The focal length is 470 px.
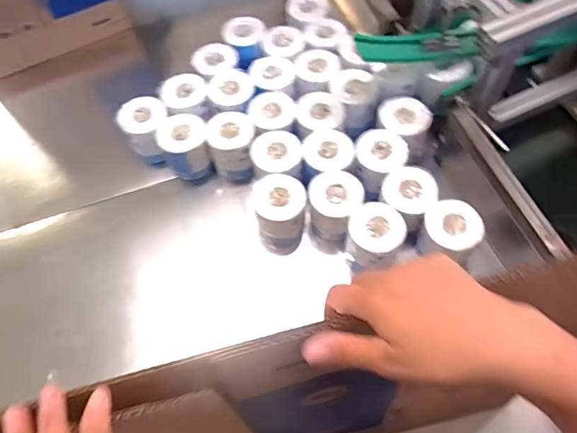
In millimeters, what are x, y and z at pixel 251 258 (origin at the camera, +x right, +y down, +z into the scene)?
(-90, 103, 1163)

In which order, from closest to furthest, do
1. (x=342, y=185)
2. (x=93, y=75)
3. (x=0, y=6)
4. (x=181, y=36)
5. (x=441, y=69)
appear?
(x=342, y=185) → (x=441, y=69) → (x=0, y=6) → (x=93, y=75) → (x=181, y=36)

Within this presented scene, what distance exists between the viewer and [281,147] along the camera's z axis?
0.932 meters

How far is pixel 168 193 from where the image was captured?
1.108m

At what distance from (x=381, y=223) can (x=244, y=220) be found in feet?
1.300

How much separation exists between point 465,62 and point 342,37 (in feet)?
0.911

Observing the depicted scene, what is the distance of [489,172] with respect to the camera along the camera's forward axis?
0.854m

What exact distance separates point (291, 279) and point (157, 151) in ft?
1.456

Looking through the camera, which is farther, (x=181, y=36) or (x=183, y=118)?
(x=181, y=36)

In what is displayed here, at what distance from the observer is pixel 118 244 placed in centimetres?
111.7

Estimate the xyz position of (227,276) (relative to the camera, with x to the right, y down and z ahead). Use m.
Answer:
(-0.154, 0.149, 1.179)

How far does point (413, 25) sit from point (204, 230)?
0.690 metres

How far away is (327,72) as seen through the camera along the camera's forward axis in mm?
1019

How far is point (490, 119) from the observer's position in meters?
1.000

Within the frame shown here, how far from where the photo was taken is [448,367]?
285 mm

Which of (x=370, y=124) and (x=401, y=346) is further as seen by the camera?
(x=370, y=124)

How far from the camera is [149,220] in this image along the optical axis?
3.670 feet

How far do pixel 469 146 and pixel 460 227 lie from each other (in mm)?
161

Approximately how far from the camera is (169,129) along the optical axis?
956 mm

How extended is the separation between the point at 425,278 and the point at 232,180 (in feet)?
2.513

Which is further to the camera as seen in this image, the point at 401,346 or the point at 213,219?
the point at 213,219

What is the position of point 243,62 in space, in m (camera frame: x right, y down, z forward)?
(-0.103, -0.349, 1.070)

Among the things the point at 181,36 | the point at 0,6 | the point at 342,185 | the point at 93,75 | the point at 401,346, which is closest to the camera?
the point at 401,346
